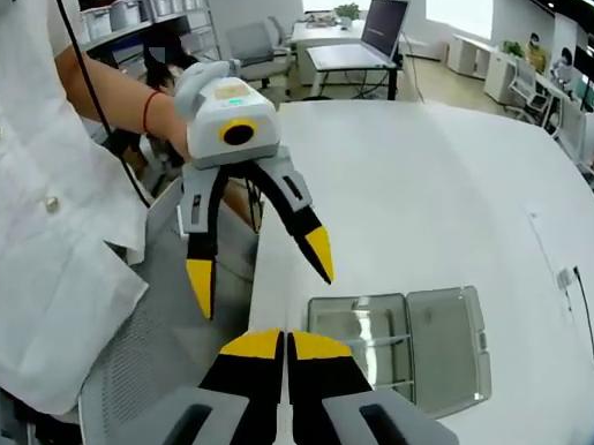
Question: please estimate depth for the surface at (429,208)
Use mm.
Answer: Estimated at 401 mm.

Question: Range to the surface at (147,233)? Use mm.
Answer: About 238 mm from the camera.

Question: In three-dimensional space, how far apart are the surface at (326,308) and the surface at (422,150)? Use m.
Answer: That's roughly 0.44 m.

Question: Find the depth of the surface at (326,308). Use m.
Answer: Its depth is about 0.29 m.

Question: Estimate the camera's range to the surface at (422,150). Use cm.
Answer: Around 51 cm.

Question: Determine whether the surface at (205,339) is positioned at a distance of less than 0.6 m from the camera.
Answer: Yes

